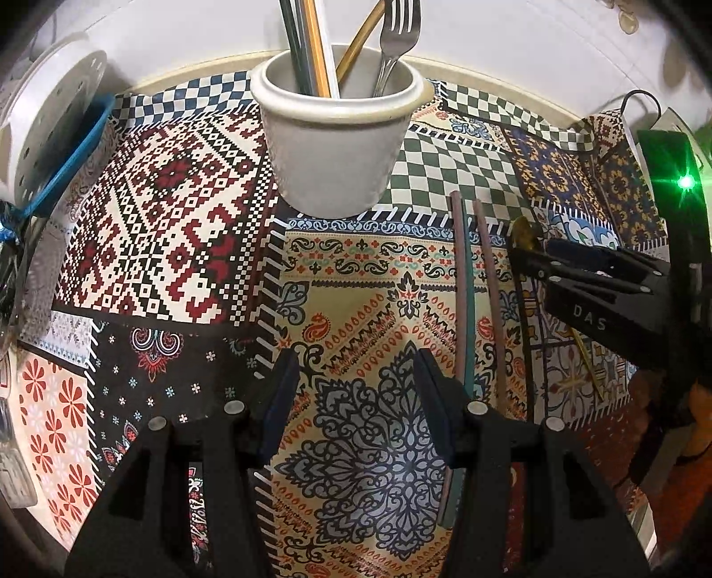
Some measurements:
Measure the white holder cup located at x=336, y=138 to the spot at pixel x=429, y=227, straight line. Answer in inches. Roughly 4.0 inches
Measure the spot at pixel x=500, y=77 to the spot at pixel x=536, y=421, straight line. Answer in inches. Roughly 14.8 inches
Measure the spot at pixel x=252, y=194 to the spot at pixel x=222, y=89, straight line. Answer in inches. Roughly 6.7 inches
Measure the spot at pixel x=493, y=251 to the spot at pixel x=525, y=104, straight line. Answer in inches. Roughly 10.2 inches
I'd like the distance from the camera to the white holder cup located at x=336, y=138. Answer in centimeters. Roughly 11.0 centimeters
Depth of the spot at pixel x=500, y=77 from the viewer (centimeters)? Roughly 23.4 centimeters
